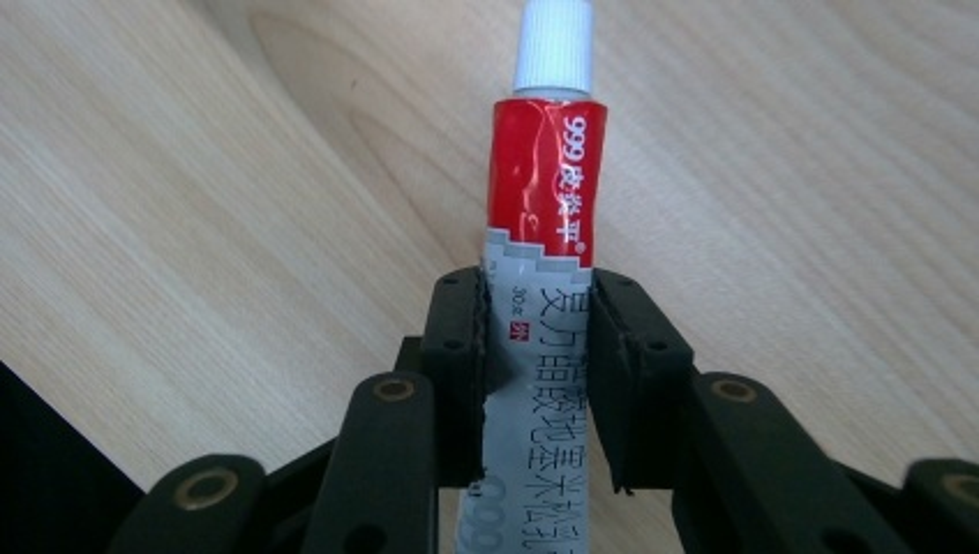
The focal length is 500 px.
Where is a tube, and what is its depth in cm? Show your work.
Position in the image: (525, 506)
Opposite edges: (485, 275), (589, 279)
Size in pixels = sqrt((589 - 485)**2 + (279 - 275)**2) = 104 px
Real size ~ 2.0 cm
Depth = focal length * real size / size in pixels = 500 * 2.0 / 104 = 9.6 cm
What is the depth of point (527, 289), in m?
0.093
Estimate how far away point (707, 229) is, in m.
0.137
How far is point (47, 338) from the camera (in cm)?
15.2
